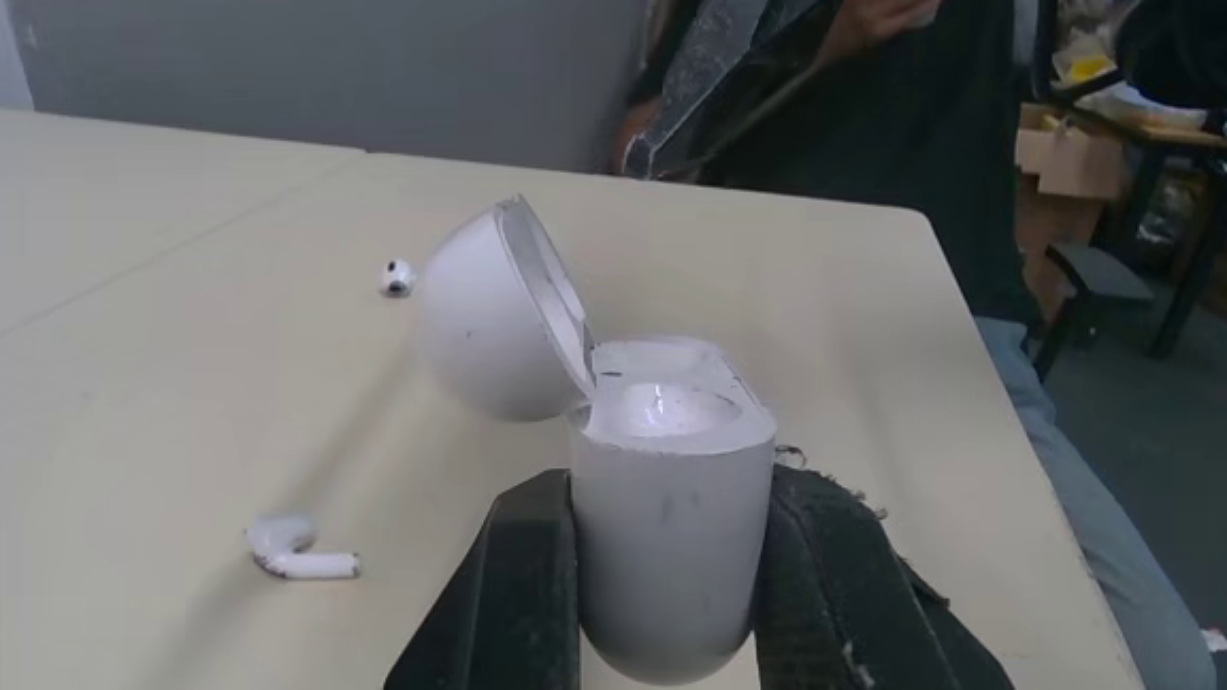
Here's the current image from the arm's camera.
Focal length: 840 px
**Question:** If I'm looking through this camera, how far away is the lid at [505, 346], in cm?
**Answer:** 8.1 centimetres.

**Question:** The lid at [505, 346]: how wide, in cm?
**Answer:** 1.7 centimetres.

